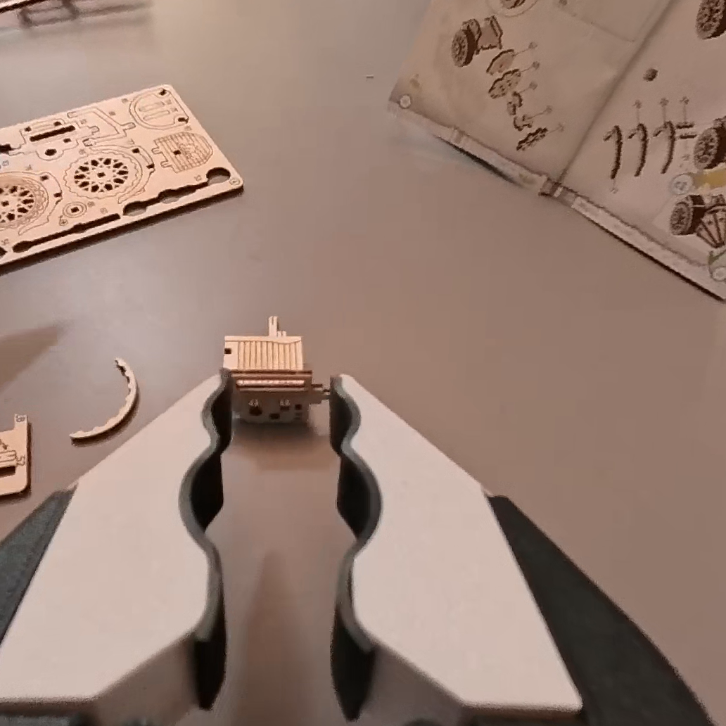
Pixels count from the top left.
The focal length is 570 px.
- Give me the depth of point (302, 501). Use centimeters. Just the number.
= 17.7
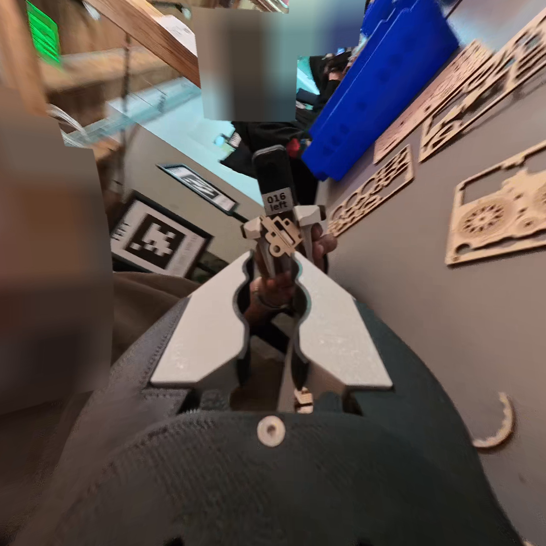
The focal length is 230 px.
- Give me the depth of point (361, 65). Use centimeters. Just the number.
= 52.4
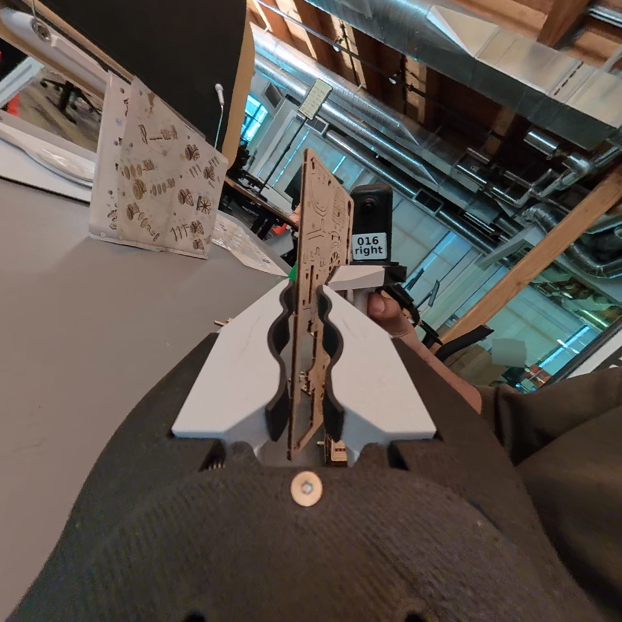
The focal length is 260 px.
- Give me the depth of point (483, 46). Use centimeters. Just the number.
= 203.8
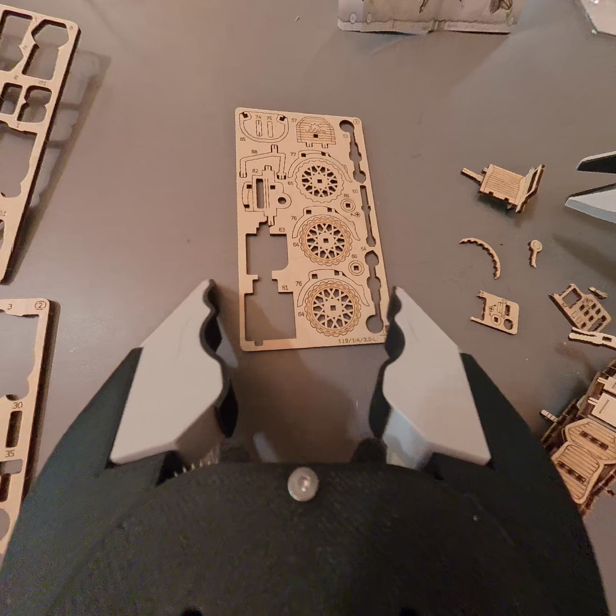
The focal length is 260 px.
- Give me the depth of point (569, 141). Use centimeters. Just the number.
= 22.2
